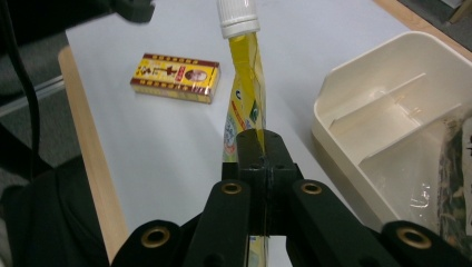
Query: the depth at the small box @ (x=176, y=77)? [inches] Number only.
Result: 13.5
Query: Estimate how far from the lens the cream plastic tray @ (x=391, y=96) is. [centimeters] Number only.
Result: 27.5
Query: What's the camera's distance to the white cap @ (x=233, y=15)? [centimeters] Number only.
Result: 9.0
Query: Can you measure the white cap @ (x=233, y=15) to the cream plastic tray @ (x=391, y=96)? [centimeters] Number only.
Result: 25.8
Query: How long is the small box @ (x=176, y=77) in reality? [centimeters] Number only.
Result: 12.2
